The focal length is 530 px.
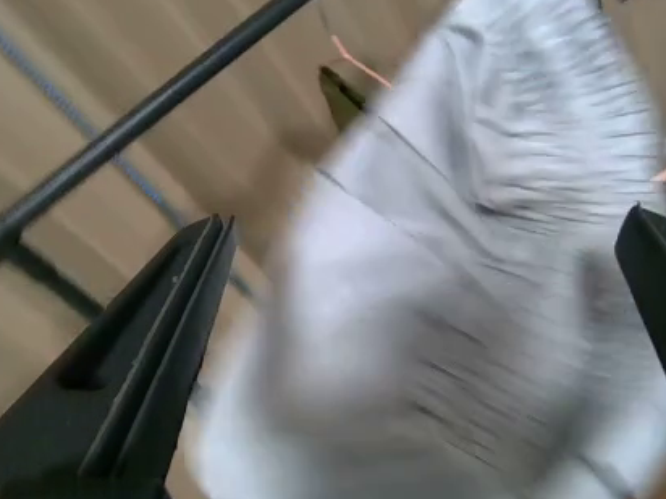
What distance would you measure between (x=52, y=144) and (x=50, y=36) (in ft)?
0.410

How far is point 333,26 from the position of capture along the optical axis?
75.3 cm

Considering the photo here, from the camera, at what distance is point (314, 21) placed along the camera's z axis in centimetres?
73.8

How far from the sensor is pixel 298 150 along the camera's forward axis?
79.6 centimetres

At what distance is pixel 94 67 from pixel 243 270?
341 millimetres

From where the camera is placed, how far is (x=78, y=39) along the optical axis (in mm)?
655

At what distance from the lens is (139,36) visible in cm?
67.7

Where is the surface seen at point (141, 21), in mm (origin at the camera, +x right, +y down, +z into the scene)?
(-235, -281, 671)

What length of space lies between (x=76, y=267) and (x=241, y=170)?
0.258 meters

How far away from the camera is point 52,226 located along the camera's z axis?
2.358 feet

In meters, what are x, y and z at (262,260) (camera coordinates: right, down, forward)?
(-0.109, 0.018, 0.843)

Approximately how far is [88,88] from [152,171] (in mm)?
125

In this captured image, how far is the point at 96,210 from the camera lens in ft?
2.367

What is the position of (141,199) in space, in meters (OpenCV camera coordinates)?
(-0.255, -0.067, 0.730)

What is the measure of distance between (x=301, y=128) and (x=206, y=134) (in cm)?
13.7

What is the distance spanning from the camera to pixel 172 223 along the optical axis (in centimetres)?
75.8

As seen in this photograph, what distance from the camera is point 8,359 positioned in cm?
75.2

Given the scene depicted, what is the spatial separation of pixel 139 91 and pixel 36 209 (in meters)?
0.290
